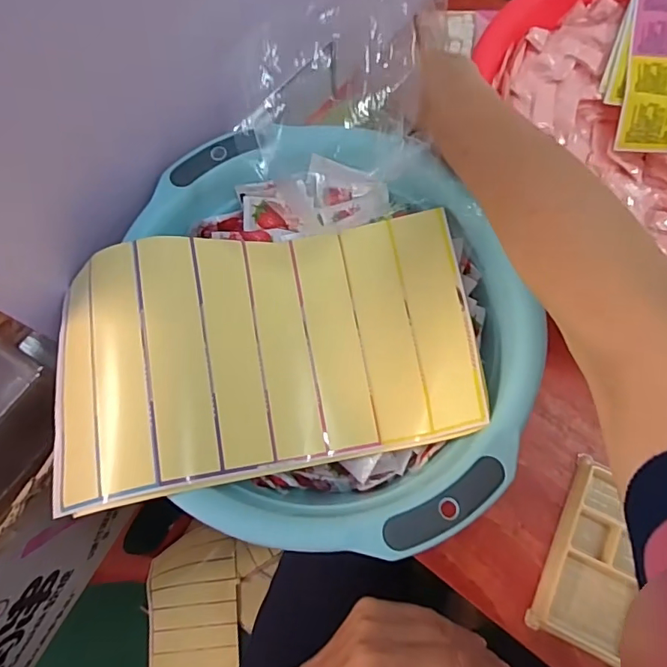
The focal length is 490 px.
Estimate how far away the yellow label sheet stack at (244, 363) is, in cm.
35.5
